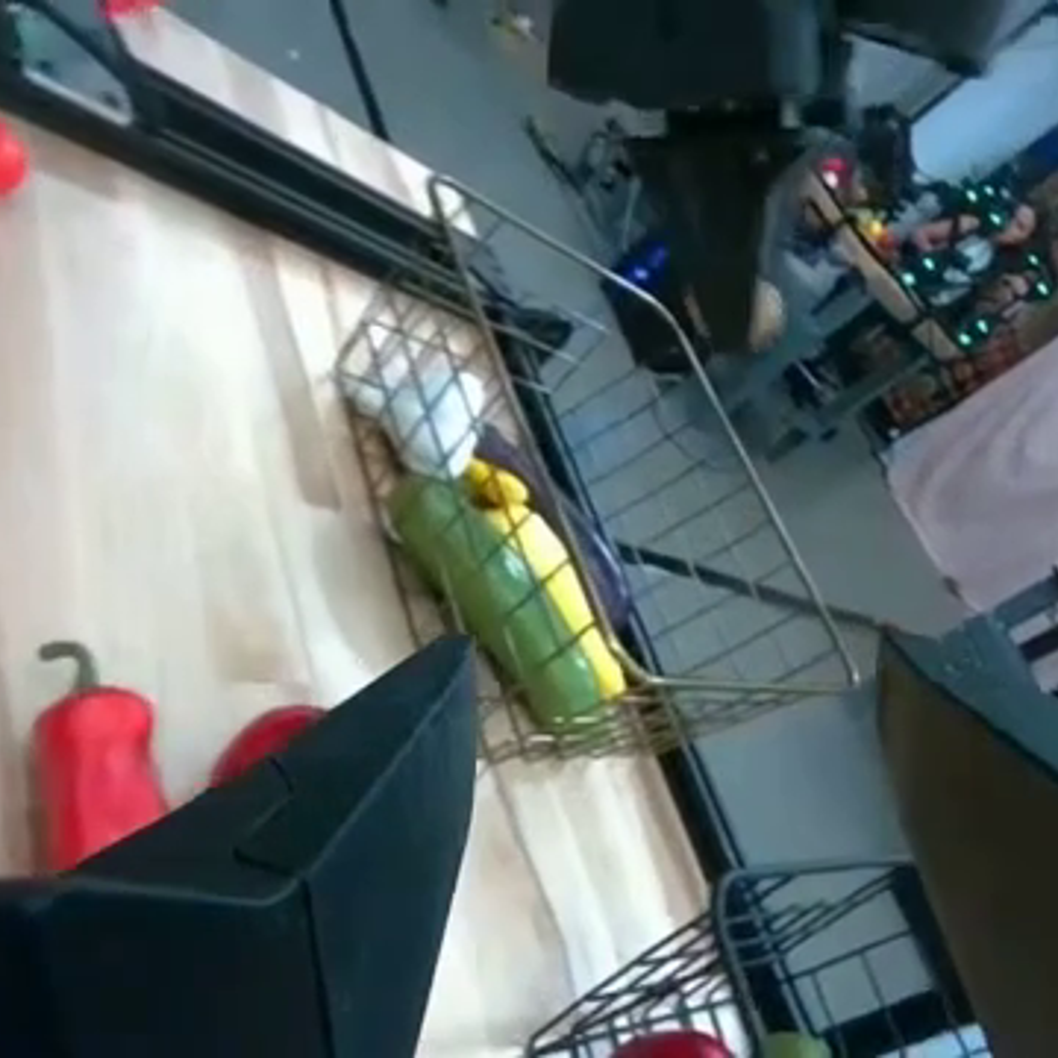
Q: From this photo, how wide is the green cucumber at pixel [471, 559]? Reply in plain English.
A: Something like 42mm.
Q: Along its longest axis, how long is the green cucumber at pixel [471, 559]? Reply in plain English.
A: It comes to about 147mm.
Q: The long red pepper at pixel [98, 780] and the green cucumber at pixel [471, 559]: which one is nearer to the camera? Reply in plain English.
A: It's the long red pepper.
